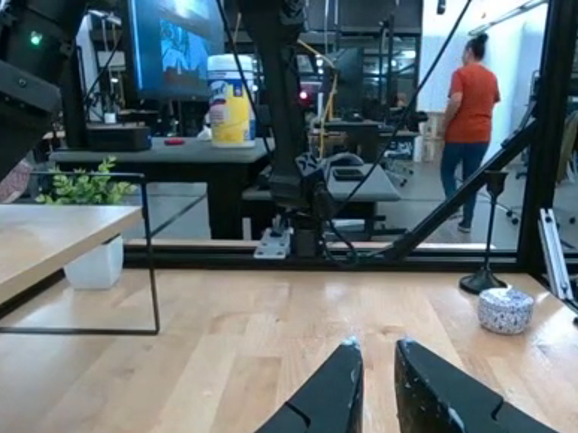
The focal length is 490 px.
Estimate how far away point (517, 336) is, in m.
0.563
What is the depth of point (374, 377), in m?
0.473
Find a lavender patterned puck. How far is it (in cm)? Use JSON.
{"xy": [507, 306], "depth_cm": 55.9}
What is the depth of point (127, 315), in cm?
59.6
